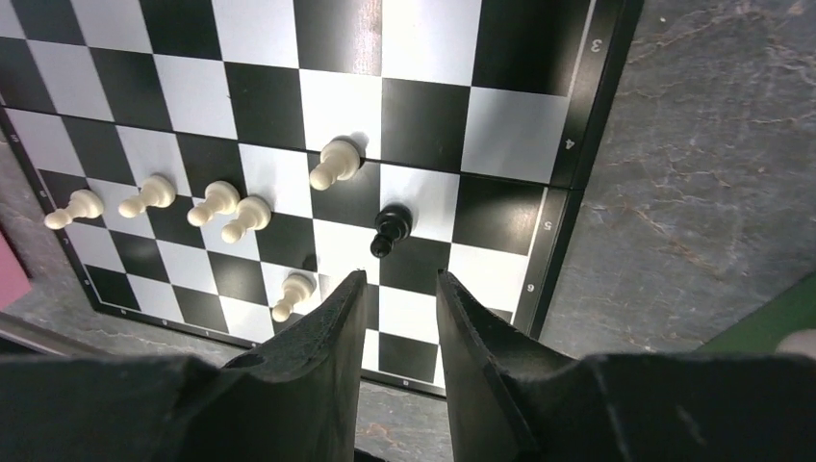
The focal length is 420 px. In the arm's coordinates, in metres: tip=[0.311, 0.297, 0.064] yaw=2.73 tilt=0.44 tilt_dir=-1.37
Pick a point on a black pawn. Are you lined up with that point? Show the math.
Black pawn: at (395, 220)
Going straight down, the gripper lands at: (421, 234)
Offset right in the picture ~ -0.010 m
Offset up in the picture ~ 0.008 m
Picture right, in the arm's axes = (cos(yaw), sin(yaw)) = (cos(2.73), sin(2.73)) = (-0.916, 0.400)
Picture up, in the arm's axes = (-sin(yaw), cos(yaw)) = (-0.400, -0.916)
Move = offset right * picture right + offset up * picture up = -0.010 * (-0.916, 0.400) + 0.008 * (-0.400, -0.916) = (0.006, -0.011) m
Target = tip + move = (0.311, 0.297) + (0.006, -0.011) = (0.317, 0.286) m
Length of the move = sqrt(0.006**2 + (-0.011)**2) = 0.013 m
Lined up (within 0.02 m)? 0.013 < 0.02, so yes
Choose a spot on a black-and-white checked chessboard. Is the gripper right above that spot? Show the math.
Black-and-white checked chessboard: at (199, 91)
Going straight down, the gripper lands at: (421, 234)
Offset right in the picture ~ -0.091 m
Offset up in the picture ~ 0.056 m
Picture right, in the arm's axes = (cos(yaw), sin(yaw)) = (cos(2.73), sin(2.73)) = (-0.916, 0.400)
Picture up, in the arm's axes = (-sin(yaw), cos(yaw)) = (-0.400, -0.916)
Move = offset right * picture right + offset up * picture up = -0.091 * (-0.916, 0.400) + 0.056 * (-0.400, -0.916) = (0.061, -0.088) m
Target = tip + move = (0.311, 0.297) + (0.061, -0.088) = (0.372, 0.209) m
Length of the move = sqrt(0.061**2 + (-0.088)**2) = 0.107 m
Lined up (within 0.02 m)? 0.107 >= 0.02, so no
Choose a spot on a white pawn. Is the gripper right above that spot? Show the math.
White pawn: at (86, 206)
Going straight down, the gripper lands at: (421, 234)
Offset right in the picture ~ -0.176 m
Offset up in the picture ~ -0.004 m
Picture right, in the arm's axes = (cos(yaw), sin(yaw)) = (cos(2.73), sin(2.73)) = (-0.916, 0.400)
Picture up, in the arm's axes = (-sin(yaw), cos(yaw)) = (-0.400, -0.916)
Move = offset right * picture right + offset up * picture up = -0.176 * (-0.916, 0.400) + (-0.004) * (-0.400, -0.916) = (0.163, -0.067) m
Target = tip + move = (0.311, 0.297) + (0.163, -0.067) = (0.474, 0.230) m
Length of the move = sqrt(0.163**2 + (-0.067)**2) = 0.176 m
Lined up (within 0.02 m)? 0.176 >= 0.02, so no
